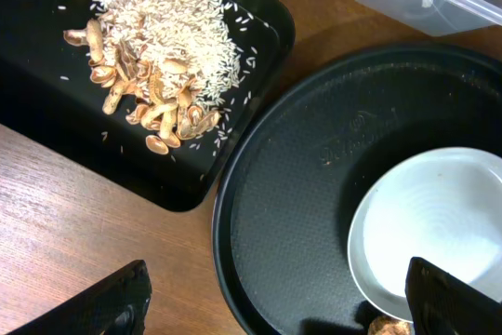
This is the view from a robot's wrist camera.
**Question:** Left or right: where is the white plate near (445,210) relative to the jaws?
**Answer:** Right

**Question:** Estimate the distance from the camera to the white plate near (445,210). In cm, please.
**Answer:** 30.7 centimeters

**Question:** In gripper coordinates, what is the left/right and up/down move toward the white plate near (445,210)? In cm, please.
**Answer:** Right 16.9 centimeters; down 10.2 centimeters

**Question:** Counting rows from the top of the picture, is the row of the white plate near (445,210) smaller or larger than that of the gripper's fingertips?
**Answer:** Smaller

